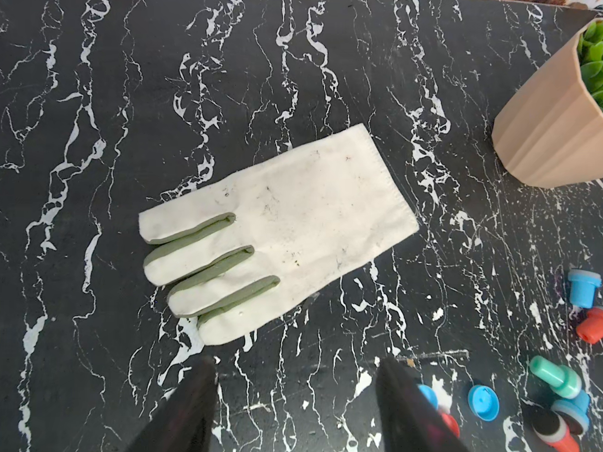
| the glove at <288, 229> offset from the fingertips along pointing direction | 195 millimetres |
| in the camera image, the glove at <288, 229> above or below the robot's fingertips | Above |
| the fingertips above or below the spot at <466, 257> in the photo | Below |
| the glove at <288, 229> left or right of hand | Left |
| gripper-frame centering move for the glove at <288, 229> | Left by 11 millimetres, down by 70 millimetres |
